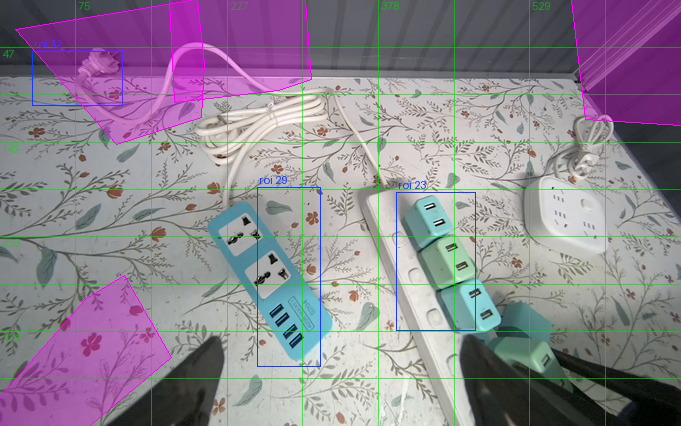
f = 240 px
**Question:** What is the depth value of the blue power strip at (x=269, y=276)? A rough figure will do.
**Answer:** 9 in

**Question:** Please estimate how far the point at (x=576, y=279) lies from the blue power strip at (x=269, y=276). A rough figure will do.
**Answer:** 16 in

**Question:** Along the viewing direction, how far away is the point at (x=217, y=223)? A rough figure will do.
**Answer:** 10 in

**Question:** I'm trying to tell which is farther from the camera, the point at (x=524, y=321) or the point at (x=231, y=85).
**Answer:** the point at (x=231, y=85)

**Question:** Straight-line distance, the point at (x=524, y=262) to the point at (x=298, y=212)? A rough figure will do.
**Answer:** 12 in

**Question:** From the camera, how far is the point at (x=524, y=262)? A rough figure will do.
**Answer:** 13 in

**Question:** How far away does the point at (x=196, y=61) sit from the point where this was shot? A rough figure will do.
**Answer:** 15 in

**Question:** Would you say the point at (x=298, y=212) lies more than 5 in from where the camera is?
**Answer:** yes

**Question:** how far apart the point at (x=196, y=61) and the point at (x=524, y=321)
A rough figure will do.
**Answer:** 22 in

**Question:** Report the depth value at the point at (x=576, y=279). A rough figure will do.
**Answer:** 13 in

